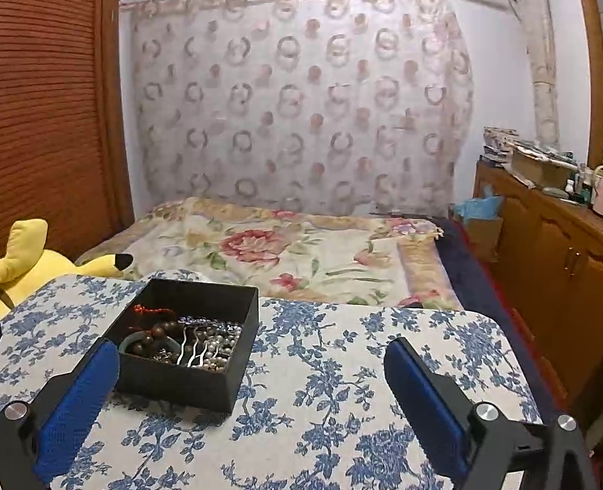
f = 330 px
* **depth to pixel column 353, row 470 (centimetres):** 21.1
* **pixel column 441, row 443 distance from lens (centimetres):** 6.9
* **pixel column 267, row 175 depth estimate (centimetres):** 217.6
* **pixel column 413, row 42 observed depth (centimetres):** 173.3
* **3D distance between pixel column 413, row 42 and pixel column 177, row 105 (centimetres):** 163.3
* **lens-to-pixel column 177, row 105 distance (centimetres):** 199.9
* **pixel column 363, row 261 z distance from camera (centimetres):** 114.4
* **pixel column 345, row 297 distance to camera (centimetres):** 93.2
